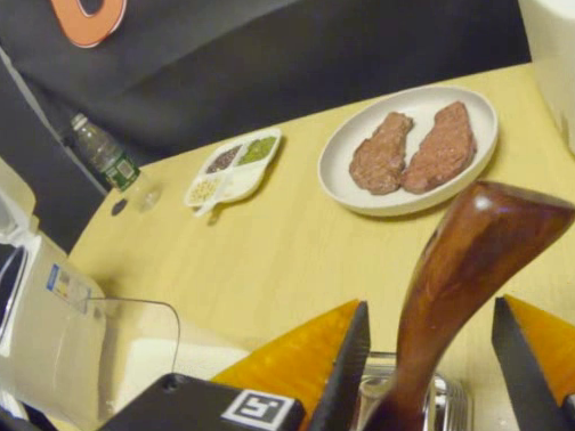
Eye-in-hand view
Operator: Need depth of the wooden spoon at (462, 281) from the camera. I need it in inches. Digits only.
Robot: 3.6
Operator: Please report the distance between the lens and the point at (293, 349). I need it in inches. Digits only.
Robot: 4.6
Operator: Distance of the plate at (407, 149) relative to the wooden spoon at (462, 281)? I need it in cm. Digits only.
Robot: 32.2
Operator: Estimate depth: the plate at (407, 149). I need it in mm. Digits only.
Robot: 383
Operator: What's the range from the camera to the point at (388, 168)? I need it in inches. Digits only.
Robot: 14.5
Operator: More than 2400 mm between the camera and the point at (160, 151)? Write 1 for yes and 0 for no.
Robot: 0
